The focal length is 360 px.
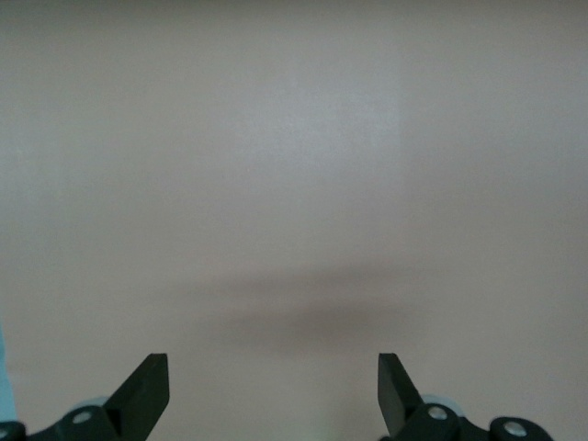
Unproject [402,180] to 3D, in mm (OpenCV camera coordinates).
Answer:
(187, -78, 628)

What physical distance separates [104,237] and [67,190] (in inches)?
4.20

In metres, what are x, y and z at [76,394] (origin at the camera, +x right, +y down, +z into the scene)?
(-0.430, 0.332, 0.689)

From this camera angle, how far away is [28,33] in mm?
613

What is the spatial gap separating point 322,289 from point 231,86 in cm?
39.5

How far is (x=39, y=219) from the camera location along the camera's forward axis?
0.65 meters

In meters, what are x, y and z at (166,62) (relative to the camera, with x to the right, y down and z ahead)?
(-0.226, -0.280, 0.613)

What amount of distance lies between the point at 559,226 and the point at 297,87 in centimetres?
52.6

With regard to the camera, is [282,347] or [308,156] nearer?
[308,156]

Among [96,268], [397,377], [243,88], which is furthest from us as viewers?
[96,268]

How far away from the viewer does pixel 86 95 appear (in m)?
0.62

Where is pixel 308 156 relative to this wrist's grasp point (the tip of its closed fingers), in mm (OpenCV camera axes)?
(30, -181, 462)

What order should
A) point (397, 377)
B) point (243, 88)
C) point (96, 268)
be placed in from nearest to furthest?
point (397, 377) < point (243, 88) < point (96, 268)

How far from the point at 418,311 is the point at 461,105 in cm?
37.4

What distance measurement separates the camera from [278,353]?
2.195 feet

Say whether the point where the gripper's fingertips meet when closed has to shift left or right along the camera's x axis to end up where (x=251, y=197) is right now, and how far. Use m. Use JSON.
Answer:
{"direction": "left", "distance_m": 0.071}

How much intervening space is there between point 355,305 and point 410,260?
0.13 meters

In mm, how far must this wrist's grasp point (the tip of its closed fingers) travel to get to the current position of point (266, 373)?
558

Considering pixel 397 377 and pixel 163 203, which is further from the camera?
pixel 163 203

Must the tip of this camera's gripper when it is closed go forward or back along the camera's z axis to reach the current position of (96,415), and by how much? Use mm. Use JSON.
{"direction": "back", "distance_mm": 58}

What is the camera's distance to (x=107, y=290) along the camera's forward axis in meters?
0.66

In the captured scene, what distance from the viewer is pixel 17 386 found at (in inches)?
27.15

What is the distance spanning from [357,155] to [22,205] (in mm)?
617

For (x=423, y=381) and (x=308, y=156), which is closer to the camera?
(x=308, y=156)

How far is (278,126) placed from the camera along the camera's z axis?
622 millimetres

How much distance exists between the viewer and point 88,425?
10.0 cm

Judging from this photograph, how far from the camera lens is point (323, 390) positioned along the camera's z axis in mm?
676
